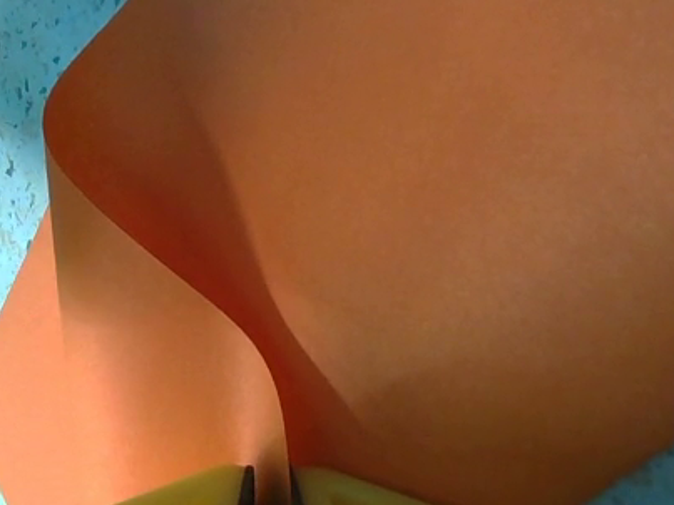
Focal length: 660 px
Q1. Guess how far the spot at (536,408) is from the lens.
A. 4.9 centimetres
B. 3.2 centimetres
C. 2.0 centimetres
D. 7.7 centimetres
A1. D.

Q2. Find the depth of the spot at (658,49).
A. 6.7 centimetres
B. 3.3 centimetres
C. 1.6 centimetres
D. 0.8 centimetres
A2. A.

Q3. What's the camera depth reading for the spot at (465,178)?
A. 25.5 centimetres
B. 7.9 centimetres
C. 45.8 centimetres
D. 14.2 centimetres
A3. B.

